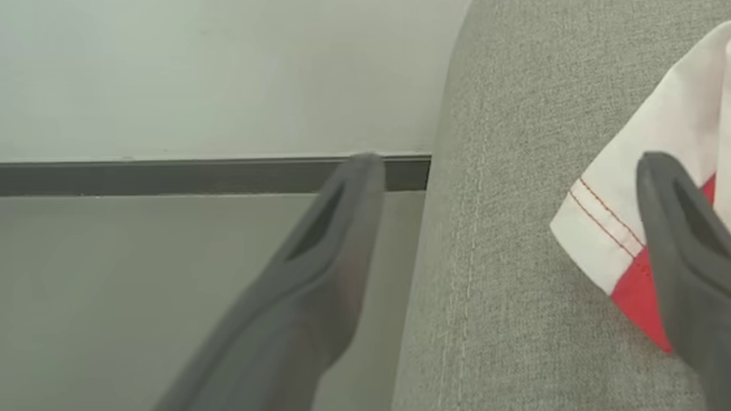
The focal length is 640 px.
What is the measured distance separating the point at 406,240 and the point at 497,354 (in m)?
0.448

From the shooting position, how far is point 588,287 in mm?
186

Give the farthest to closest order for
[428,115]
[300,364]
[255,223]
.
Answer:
[255,223]
[428,115]
[300,364]

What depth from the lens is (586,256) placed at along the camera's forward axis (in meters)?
0.174

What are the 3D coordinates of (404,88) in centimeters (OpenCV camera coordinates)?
(3.4, -10.4, 57.0)

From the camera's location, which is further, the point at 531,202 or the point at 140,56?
the point at 140,56

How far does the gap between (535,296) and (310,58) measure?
41.6 cm

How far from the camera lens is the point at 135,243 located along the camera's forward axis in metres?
0.727

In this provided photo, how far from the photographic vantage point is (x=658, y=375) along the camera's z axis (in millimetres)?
160

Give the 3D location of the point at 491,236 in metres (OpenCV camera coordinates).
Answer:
(0.044, 0.011, 0.223)

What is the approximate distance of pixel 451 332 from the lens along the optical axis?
21.4 cm

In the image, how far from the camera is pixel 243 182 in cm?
71.4

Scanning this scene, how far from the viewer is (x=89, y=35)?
608 mm

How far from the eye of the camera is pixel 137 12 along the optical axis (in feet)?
1.890

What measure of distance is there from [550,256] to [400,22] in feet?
1.173

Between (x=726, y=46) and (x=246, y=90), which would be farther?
(x=246, y=90)

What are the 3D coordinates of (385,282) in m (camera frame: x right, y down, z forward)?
(0.021, 0.072, 0.618)

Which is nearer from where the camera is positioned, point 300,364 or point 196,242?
point 300,364

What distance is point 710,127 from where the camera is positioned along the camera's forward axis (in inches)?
6.32

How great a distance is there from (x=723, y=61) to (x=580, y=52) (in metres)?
0.105

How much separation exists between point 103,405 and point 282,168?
25.3 centimetres

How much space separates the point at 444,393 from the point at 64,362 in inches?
21.06

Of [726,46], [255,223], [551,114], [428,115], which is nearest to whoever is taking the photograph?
[726,46]
